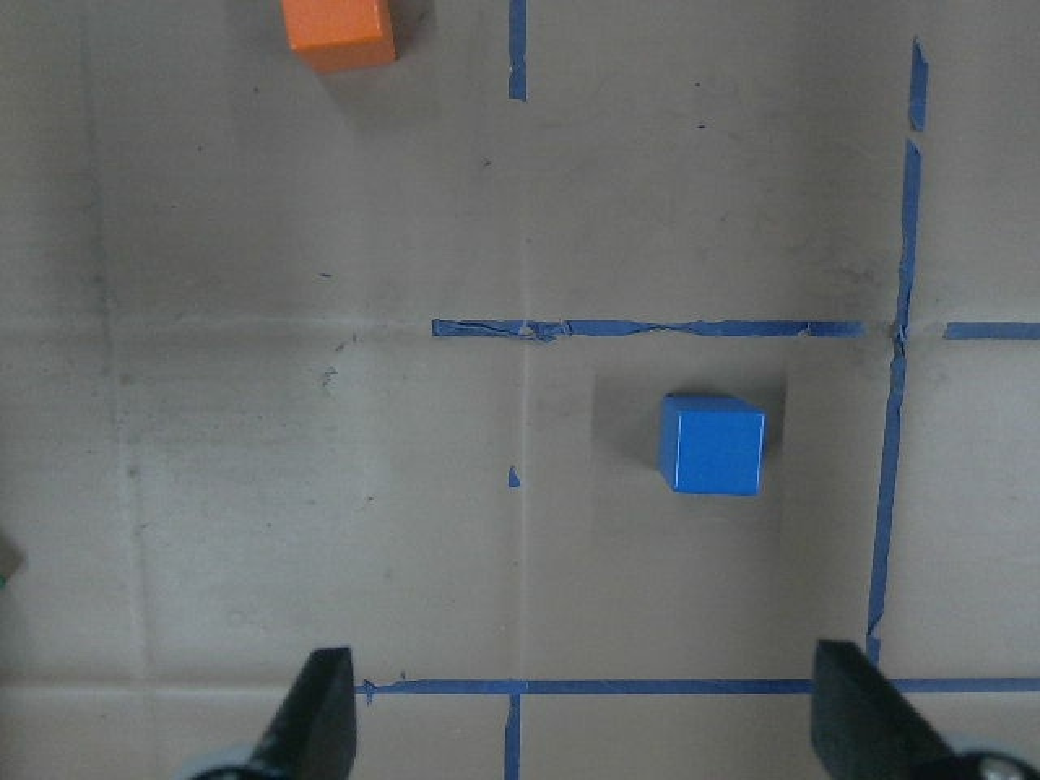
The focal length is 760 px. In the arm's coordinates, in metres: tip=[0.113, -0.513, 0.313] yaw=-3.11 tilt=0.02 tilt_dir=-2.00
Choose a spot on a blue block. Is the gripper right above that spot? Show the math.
Blue block: pixel (712, 434)
Going straight down, the gripper lands at: (539, 435)
Gap right in the picture ≈ 0.095 m
Gap up in the picture ≈ 0.006 m
Picture right, in the arm's axes = (cos(yaw), sin(yaw)) = (cos(-3.11), sin(-3.11)) = (-1.000, -0.032)
Picture up, in the arm's axes = (-sin(yaw), cos(yaw)) = (0.032, -1.000)
Move = gap right * picture right + gap up * picture up = 0.095 * (-1.000, -0.032) + 0.006 * (0.032, -1.000) = (-0.095, -0.009) m
Goal = tip + move = (0.113, -0.513) + (-0.095, -0.009) = (0.018, -0.522) m
Length of the move = sqrt((-0.095)^2 + (-0.009)^2) = 0.095 m
Lined up (within 0.02 m)? 0.095 >= 0.02, so no
